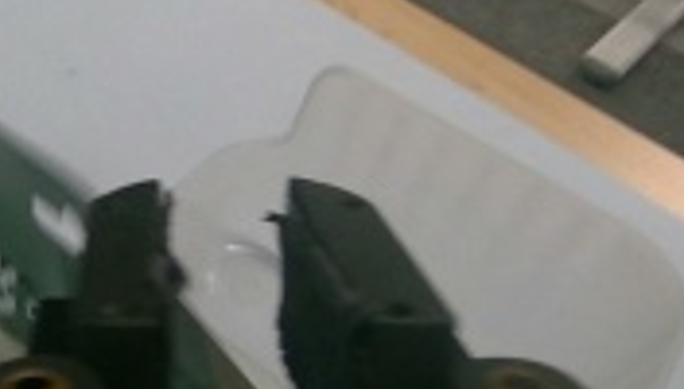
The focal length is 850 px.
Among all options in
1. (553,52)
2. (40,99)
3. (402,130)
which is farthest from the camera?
(553,52)

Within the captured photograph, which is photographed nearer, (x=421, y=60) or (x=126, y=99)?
(x=126, y=99)

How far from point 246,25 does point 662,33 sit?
4.371 feet

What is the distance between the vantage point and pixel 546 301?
34.5cm

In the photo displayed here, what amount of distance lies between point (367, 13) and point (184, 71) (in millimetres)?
123

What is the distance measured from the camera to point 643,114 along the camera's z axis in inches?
59.50

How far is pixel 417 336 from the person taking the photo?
77 mm

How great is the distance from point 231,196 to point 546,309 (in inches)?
5.06

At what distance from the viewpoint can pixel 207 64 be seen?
403mm

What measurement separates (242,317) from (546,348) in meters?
0.12

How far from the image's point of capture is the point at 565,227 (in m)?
0.32

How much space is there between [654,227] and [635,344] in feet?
0.24

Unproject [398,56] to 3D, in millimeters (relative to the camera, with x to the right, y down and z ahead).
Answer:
(26, -69, 440)

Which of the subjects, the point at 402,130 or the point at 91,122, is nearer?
the point at 402,130

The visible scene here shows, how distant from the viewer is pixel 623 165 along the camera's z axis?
1.455 feet

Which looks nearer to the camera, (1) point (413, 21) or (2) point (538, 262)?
(2) point (538, 262)

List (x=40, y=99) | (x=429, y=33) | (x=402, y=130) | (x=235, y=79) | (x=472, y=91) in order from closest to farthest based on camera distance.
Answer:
(x=402, y=130) < (x=40, y=99) < (x=235, y=79) < (x=472, y=91) < (x=429, y=33)

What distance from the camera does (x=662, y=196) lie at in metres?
0.43

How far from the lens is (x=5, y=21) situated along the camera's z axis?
1.281ft

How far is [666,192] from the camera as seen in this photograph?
439 millimetres

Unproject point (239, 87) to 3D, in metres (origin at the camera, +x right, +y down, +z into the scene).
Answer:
(-0.049, -0.050, 0.398)

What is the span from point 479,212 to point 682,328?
98 millimetres

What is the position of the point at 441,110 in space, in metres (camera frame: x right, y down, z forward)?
(0.044, -0.039, 0.420)
